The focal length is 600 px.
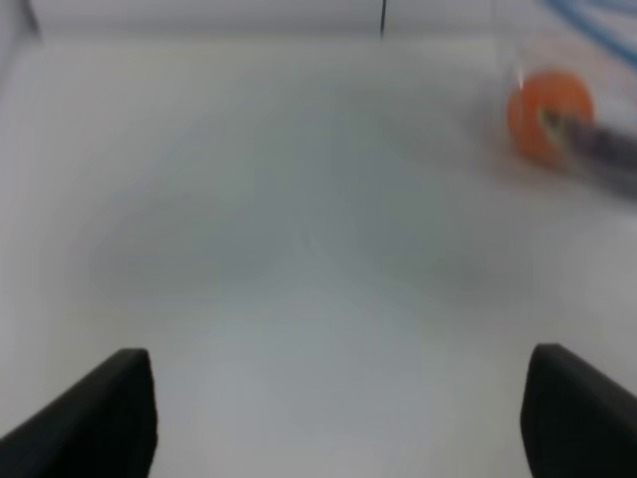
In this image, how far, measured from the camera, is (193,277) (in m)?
0.46

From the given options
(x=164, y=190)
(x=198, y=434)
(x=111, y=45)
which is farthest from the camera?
(x=111, y=45)

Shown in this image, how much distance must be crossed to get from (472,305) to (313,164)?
0.624ft

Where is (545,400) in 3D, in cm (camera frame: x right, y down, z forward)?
(4.1, 2.9, 11.2)

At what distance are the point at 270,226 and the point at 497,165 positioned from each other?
0.21 meters

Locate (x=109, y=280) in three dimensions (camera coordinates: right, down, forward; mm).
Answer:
(-163, 29, 463)

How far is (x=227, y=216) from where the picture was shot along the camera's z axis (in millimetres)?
498

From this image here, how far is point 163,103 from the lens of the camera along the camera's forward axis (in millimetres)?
610

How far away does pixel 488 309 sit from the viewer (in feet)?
1.44

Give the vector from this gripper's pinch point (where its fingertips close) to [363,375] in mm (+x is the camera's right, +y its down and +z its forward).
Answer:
(24, 60, 285)

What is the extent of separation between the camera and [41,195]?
52.0cm

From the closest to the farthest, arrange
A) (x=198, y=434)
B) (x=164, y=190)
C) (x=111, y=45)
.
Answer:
1. (x=198, y=434)
2. (x=164, y=190)
3. (x=111, y=45)

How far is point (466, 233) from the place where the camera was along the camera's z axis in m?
0.48

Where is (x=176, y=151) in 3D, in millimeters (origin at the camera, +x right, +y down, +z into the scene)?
(-134, -83, 552)

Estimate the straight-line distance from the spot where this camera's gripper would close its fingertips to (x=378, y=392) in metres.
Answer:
0.29

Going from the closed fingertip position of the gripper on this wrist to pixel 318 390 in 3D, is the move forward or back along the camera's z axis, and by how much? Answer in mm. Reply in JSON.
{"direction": "forward", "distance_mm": 280}

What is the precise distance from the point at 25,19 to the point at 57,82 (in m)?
0.12

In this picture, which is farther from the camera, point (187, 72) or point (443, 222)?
point (187, 72)

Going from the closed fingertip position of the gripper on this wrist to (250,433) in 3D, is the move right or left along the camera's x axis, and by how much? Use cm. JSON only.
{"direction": "left", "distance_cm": 5.0}

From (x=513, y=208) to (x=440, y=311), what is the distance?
4.76 inches

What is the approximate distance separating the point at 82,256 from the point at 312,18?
0.38 m

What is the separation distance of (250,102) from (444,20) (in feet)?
0.79

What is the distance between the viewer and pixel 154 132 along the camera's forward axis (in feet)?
1.88

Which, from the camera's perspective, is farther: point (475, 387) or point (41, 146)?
point (41, 146)

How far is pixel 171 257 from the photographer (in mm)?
474

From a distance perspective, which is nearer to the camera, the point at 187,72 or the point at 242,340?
the point at 242,340

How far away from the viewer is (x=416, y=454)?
37.6 cm
